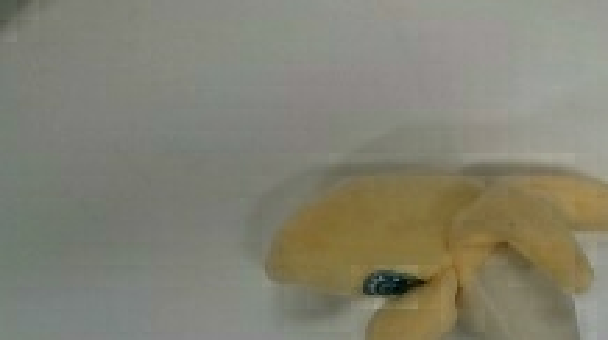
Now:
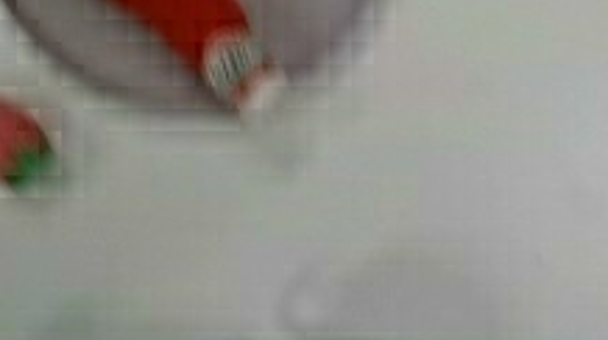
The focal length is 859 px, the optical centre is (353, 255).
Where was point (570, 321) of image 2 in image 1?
out of view
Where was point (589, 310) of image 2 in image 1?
out of view
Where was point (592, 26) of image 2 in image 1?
out of view
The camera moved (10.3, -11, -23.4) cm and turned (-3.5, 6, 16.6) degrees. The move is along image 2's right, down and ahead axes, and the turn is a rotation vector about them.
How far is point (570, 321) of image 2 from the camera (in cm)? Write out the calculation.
Match in image 1: out of view, so can't triangulate
Depth by eye ≈ 54.0 cm
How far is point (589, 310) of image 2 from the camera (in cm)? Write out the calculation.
Match in image 1: out of view, so can't triangulate
Depth by eye ≈ 54.0 cm
